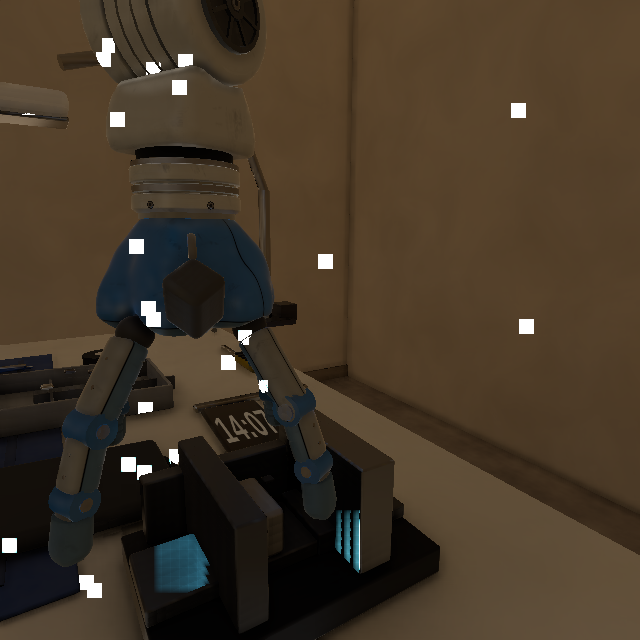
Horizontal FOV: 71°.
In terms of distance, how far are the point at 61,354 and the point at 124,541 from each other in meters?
0.691

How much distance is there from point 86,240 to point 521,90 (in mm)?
2034

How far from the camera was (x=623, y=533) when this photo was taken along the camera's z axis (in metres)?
1.494

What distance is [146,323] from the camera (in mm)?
221

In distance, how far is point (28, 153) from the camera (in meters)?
1.946

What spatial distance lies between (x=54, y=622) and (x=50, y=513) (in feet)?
0.316

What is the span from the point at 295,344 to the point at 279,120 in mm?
1327

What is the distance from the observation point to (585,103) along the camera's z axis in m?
1.612

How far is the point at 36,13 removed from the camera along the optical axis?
187.9 cm

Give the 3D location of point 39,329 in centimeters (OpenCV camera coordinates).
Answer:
(-131.1, 4.4, 208.1)

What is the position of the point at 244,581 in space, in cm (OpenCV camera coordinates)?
(-4.2, 14.7, 25.1)

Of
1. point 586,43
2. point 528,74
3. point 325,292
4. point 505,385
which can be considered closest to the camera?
point 586,43

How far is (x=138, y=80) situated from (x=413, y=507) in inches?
15.43

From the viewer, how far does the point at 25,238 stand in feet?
6.537

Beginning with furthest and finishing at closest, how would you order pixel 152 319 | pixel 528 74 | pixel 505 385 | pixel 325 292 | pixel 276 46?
pixel 325 292
pixel 276 46
pixel 505 385
pixel 528 74
pixel 152 319

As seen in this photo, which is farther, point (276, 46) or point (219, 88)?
point (276, 46)

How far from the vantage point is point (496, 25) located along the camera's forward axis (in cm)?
187.8

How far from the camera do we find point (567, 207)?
170.3 cm

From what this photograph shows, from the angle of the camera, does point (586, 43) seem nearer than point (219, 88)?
No

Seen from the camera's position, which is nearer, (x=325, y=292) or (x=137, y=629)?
(x=137, y=629)

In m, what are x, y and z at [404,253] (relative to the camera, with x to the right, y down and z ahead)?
(0.472, -0.371, 2.488)

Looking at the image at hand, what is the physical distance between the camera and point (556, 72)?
66.46 inches

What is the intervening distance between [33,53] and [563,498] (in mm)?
2813
